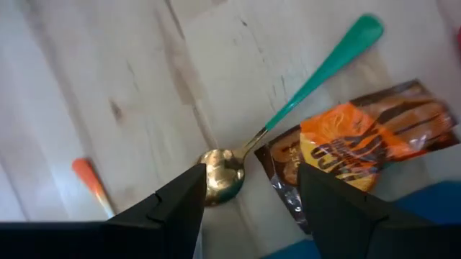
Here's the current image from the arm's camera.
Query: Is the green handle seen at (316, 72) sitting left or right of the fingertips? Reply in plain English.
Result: Relative to the gripper, the green handle seen at (316, 72) is on the right.
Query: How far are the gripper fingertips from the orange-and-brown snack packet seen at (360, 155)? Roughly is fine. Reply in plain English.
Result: The distance separating the orange-and-brown snack packet seen at (360, 155) from the fingertips is 3 inches.
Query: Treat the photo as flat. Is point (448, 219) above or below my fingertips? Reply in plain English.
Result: In the photo, point (448, 219) is below the fingertips.
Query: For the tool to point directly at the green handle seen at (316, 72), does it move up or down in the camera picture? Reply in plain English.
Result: To point right at the green handle seen at (316, 72), the image-frame shift for the gripper is up.
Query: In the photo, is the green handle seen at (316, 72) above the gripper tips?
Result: Yes.
